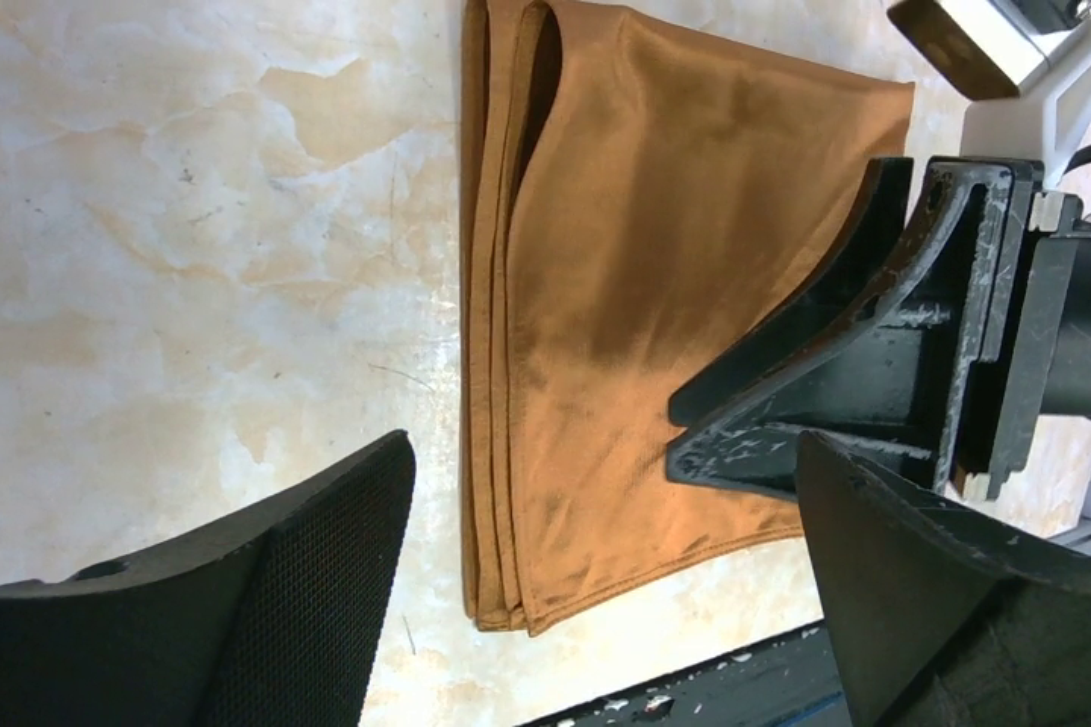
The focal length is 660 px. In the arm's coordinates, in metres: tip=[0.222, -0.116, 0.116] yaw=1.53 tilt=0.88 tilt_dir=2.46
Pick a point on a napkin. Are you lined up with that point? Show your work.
Napkin: at (634, 288)
Spot straight below the gripper: (431, 368)
Error right in the picture ≈ 0.088 m
Error up in the picture ≈ 0.024 m
Picture right, in the arm's axes = (cos(yaw), sin(yaw)) = (cos(1.53), sin(1.53)) = (0.041, 0.999)
Picture up, in the arm's axes = (-sin(yaw), cos(yaw)) = (-0.999, 0.041)
Move = error right × picture right + error up × picture up = 0.088 × (0.041, 0.999) + 0.024 × (-0.999, 0.041) = (-0.020, 0.089) m
Goal = tip + move = (0.222, -0.116) + (-0.020, 0.089) = (0.202, -0.027) m
Distance to move = √((-0.020)² + 0.089²) = 0.091 m
Lined up (within 0.02 m)? 0.091 ≥ 0.02, so no
